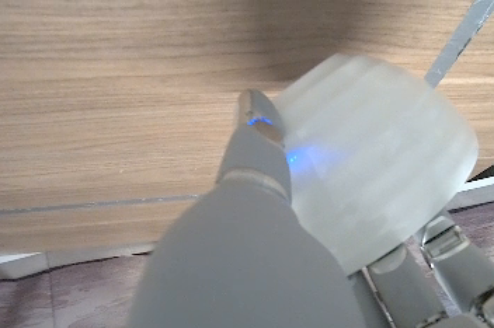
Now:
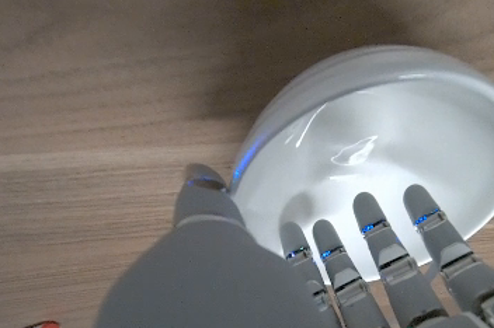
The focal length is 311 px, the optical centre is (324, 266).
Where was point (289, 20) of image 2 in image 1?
out of view
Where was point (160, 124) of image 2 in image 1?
out of view
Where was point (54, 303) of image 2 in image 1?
out of view
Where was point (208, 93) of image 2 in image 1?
out of view
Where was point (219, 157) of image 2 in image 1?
out of view
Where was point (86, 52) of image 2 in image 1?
out of view
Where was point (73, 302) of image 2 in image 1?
out of view
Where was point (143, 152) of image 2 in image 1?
out of view
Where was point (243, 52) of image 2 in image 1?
out of view
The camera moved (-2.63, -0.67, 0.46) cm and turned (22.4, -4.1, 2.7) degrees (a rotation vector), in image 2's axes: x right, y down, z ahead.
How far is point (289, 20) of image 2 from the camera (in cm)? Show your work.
In image 1: out of view, so can't triangulate
Depth ≈ 13.7 cm
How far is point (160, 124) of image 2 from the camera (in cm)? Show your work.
In image 1: out of view, so can't triangulate
Depth ≈ 16.8 cm
